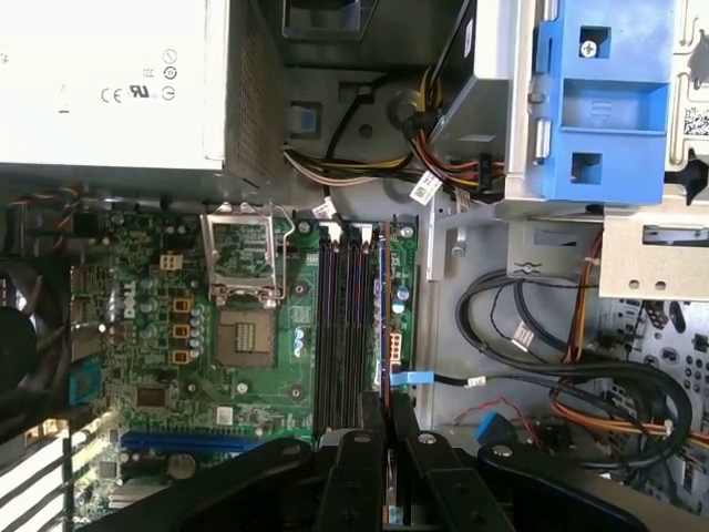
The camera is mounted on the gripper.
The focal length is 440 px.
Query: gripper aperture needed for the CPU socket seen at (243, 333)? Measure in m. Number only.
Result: 0.040
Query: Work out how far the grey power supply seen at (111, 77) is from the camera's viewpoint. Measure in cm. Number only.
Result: 16.3
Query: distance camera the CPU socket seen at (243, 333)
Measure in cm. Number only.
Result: 31.2
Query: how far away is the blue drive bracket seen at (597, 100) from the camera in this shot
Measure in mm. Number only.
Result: 156
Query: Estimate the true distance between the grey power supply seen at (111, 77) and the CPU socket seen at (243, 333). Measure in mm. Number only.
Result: 190
